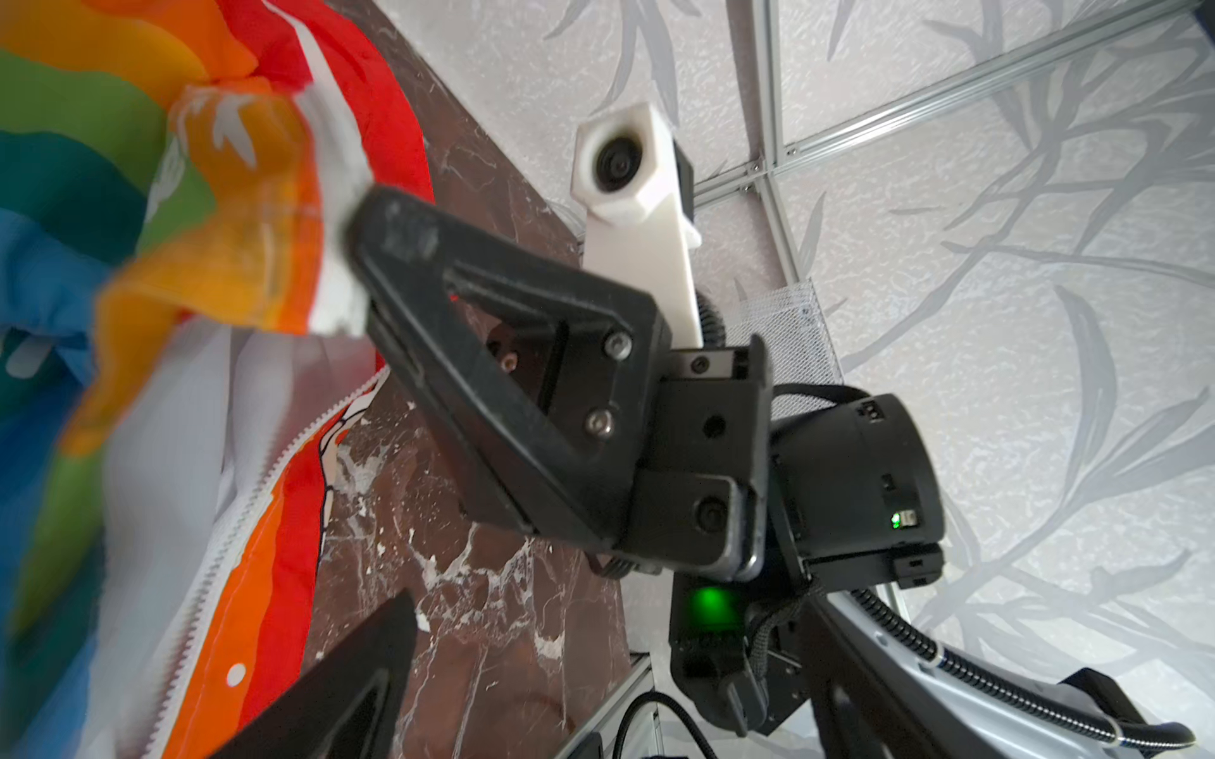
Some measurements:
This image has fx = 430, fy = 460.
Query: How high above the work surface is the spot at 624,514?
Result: About 9.5in
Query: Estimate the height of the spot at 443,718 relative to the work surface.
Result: About 0.0in
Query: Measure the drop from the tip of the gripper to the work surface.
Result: About 9.2in
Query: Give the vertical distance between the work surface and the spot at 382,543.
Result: About 0.0in
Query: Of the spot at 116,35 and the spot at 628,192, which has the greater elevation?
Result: The spot at 628,192
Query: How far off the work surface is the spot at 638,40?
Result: About 8.9in
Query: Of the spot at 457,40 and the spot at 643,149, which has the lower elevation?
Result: The spot at 457,40
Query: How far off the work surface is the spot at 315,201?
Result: About 8.8in
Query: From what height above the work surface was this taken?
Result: About 11.0in
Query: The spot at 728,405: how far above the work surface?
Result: About 10.6in
